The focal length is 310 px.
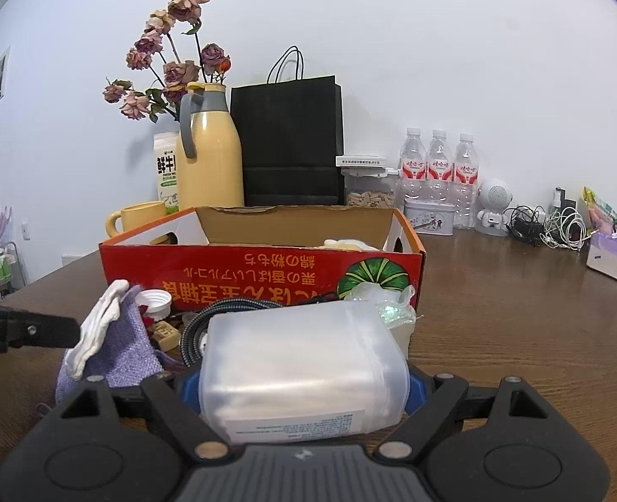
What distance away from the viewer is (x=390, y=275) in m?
0.240

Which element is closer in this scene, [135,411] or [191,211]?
[135,411]

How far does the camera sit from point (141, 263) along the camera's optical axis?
27.9cm

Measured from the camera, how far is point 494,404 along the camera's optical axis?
0.222 ft

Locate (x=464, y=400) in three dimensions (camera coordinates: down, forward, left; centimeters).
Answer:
(4.4, 7.8, -4.8)

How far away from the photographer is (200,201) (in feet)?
1.876

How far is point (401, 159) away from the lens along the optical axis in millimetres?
667

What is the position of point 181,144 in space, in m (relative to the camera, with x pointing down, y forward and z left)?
(-0.211, 0.549, 0.243)

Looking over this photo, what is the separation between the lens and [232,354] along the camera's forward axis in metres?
0.110

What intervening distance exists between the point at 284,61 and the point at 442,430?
0.828 meters

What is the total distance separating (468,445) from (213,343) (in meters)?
0.097

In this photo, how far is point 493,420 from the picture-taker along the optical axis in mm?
60

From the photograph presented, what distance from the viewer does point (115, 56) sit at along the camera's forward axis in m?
0.778

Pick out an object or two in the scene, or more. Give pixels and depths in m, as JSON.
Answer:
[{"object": "open red cardboard box", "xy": [262, 275], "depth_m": 0.260}]

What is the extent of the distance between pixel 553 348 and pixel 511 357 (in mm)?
58

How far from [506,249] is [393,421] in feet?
1.797

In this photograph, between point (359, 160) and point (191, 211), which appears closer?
point (191, 211)

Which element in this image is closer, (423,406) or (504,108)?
(423,406)
